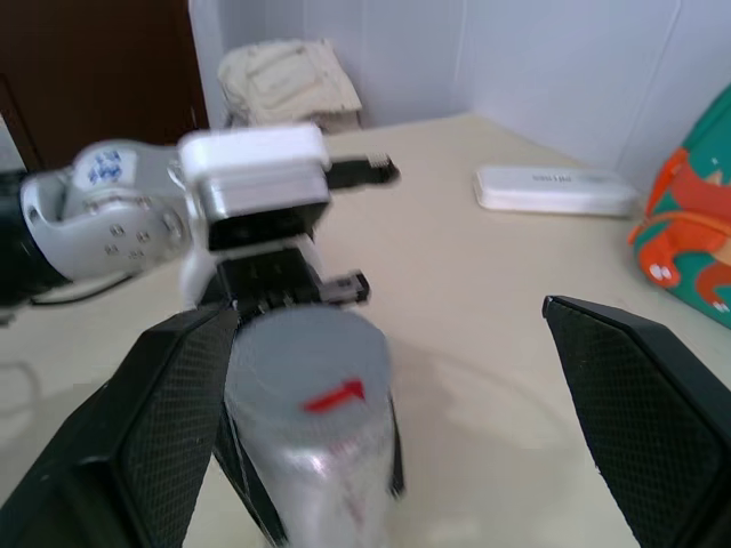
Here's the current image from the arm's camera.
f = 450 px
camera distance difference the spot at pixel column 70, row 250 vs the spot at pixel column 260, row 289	2 in
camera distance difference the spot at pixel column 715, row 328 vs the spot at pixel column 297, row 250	8 in
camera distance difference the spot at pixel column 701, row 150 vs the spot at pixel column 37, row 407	4 in
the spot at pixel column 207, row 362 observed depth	3 in
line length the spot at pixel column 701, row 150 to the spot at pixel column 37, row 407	23 in
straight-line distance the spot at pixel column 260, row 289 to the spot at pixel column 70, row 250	4 in
